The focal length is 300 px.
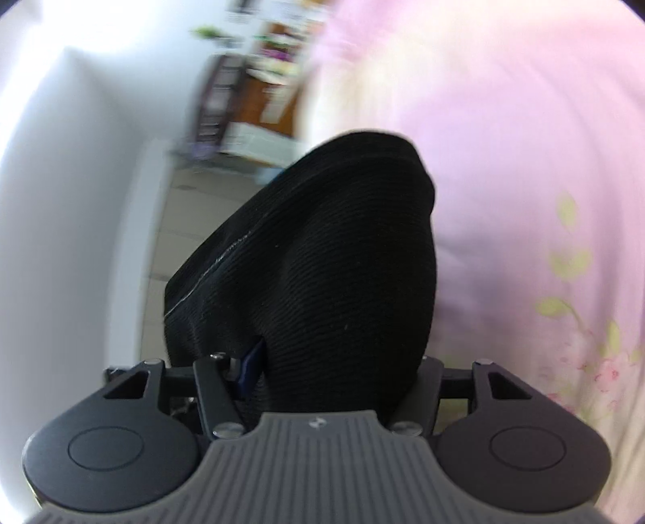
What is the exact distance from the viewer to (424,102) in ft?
1.022

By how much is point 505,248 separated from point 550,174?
70 mm

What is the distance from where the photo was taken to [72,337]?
74.78 inches

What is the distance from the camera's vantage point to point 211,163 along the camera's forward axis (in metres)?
2.806

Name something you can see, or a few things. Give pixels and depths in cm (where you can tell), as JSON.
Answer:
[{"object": "white wall", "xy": [61, 202], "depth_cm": 158.6}, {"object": "pants", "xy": [323, 262]}]

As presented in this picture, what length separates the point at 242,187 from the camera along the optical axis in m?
3.115

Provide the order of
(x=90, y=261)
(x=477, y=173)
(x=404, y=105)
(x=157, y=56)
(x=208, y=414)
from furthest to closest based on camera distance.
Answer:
(x=90, y=261) > (x=157, y=56) > (x=404, y=105) > (x=477, y=173) > (x=208, y=414)

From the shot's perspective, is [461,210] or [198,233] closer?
[461,210]

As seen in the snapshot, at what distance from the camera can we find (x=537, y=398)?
6.2 centimetres

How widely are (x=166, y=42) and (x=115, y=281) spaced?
222.2cm

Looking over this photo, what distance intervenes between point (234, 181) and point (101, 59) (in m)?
1.930

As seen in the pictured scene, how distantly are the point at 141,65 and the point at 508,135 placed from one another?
7.578ft

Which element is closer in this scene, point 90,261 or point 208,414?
point 208,414

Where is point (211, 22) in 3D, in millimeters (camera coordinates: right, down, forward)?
(-582, -1355, 1167)

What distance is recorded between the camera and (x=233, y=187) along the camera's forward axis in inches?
120.40

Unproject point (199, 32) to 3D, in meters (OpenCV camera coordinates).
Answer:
(-0.681, -1.364, 1.245)

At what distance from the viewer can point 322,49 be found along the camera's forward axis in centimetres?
57.5

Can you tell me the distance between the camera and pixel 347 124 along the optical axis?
18.98 inches
